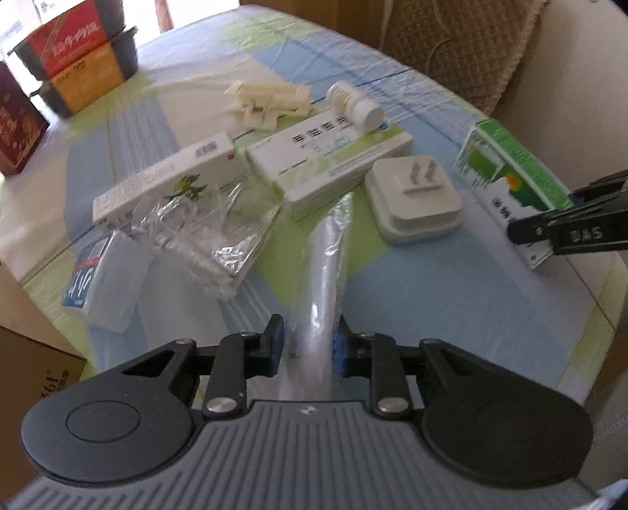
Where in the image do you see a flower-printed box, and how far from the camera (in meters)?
(169,177), 0.190 meters

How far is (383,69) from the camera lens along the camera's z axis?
322 mm

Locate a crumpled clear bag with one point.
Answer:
[212,235]

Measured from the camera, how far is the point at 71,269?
0.644ft

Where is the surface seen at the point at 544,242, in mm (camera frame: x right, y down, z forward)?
(172, -5, 161)

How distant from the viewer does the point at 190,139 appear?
26.2 centimetres

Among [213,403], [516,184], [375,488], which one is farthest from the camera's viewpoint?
[516,184]

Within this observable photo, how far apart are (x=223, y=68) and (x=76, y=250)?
294 mm

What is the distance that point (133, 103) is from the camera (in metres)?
0.307

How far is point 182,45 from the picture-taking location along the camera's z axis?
0.389 m

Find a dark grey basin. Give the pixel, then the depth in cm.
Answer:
[128, 51], 30.7 cm

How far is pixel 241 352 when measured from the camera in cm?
8.6

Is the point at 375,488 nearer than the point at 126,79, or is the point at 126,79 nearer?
the point at 375,488

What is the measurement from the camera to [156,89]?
318mm

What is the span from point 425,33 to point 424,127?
24.12 inches

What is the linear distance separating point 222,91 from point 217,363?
32.4 centimetres

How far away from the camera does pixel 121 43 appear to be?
0.280 meters

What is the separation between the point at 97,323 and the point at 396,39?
95.1 centimetres

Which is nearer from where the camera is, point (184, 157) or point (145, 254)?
point (145, 254)

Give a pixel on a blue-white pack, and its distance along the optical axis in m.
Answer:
(100, 283), 0.128 m

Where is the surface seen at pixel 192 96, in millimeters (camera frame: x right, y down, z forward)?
(-139, -186, 300)
